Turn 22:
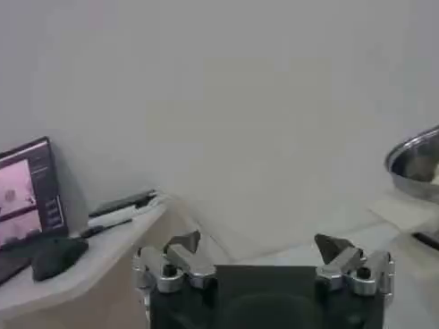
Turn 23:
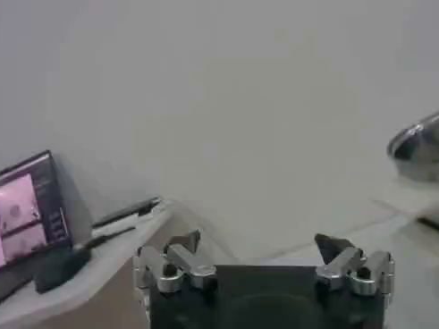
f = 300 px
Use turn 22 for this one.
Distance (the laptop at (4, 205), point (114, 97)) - 15.9in
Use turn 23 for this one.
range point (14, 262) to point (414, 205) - 34.9in
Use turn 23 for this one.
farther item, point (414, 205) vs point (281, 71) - Point (281, 71)
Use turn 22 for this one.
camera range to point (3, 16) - 29.9in
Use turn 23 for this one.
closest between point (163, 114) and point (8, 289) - Point (8, 289)
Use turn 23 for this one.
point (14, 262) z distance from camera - 30.6in
